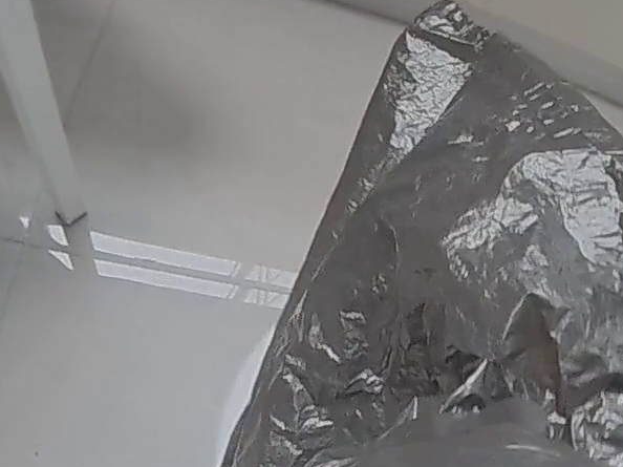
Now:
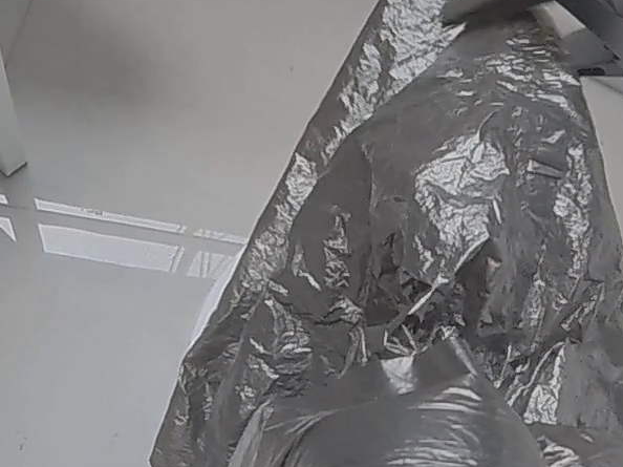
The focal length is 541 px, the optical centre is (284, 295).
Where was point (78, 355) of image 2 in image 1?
[130, 394]
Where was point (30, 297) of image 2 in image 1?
[88, 338]
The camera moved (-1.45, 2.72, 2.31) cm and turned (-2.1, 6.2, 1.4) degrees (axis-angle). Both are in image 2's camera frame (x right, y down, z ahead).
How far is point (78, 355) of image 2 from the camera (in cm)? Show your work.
Match in image 1: (130, 394)
Lens distortion: too large to triangulate
Estimated depth ≈ 46.5 cm
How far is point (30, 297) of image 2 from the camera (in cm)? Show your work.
Match in image 1: (88, 338)
Lens distortion: too large to triangulate
Estimated depth ≈ 46.7 cm
